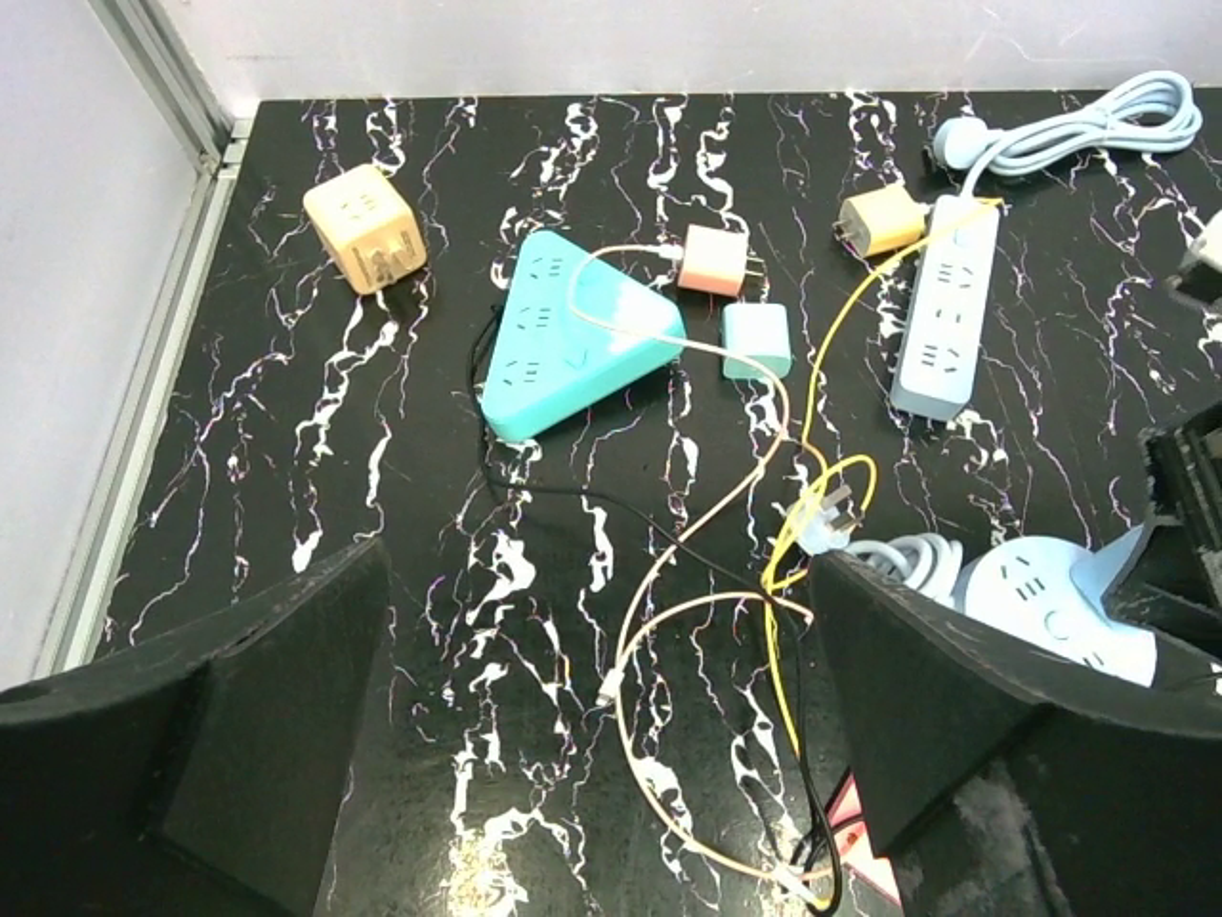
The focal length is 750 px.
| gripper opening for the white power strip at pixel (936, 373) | 5 centimeters |
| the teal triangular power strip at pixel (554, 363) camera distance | 46 centimeters |
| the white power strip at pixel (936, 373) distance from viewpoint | 46 centimeters |
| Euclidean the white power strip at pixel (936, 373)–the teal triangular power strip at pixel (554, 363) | 24 centimeters |
